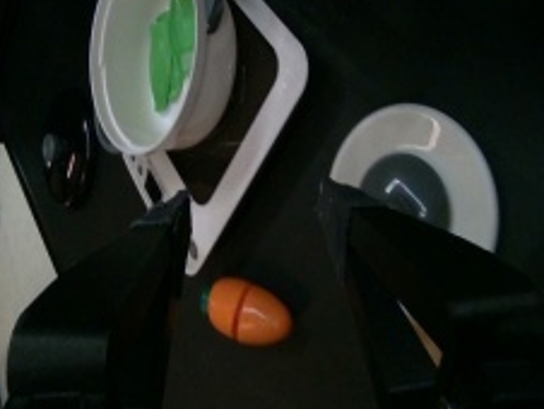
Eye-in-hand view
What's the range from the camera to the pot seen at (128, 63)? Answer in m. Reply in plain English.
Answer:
The pot seen at (128, 63) sits 0.319 metres from the camera.
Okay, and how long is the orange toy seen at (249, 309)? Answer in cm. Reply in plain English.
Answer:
The real-world length of the orange toy seen at (249, 309) comes to approximately 6.7 centimetres.
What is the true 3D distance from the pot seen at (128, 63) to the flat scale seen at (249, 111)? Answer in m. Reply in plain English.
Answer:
The Euclidean distance from the pot seen at (128, 63) to the flat scale seen at (249, 111) measures 0.114 metres.
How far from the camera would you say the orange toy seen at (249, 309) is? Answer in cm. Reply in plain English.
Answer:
Looking through the camera, the orange toy seen at (249, 309) is about 27.5 centimetres away.
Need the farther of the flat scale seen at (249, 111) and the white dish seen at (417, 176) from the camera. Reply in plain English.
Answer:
Between the flat scale seen at (249, 111) and the white dish seen at (417, 176), the one lying at greater depth is the flat scale.
